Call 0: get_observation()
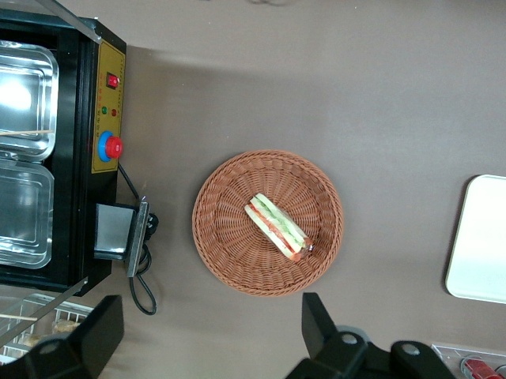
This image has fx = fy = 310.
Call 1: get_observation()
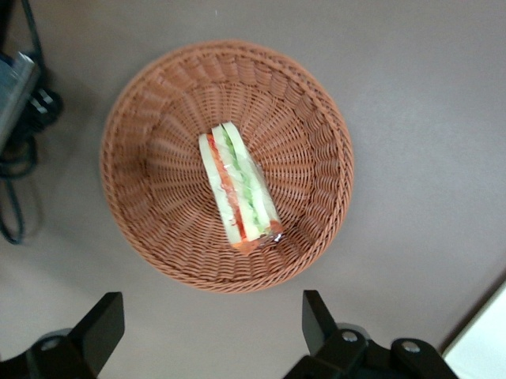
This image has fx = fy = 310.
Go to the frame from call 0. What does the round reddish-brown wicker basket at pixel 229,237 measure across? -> 292 millimeters
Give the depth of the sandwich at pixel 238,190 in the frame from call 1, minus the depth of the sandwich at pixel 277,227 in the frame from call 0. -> -242 millimeters
